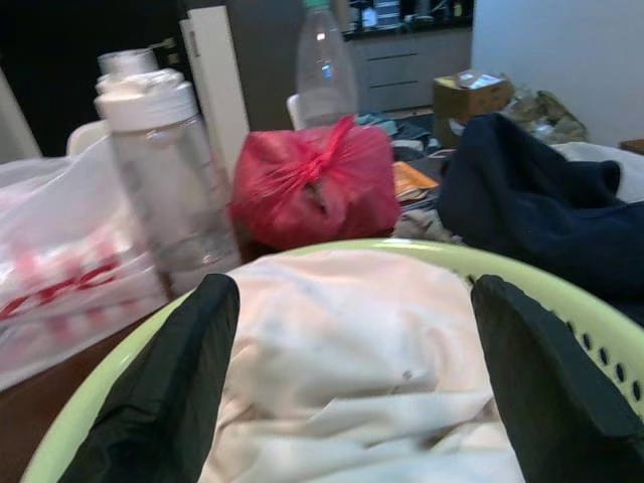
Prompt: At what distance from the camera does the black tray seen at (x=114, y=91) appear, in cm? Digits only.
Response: Black tray not visible.

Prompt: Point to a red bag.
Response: (x=317, y=185)

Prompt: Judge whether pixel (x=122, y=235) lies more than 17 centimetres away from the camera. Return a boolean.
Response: True

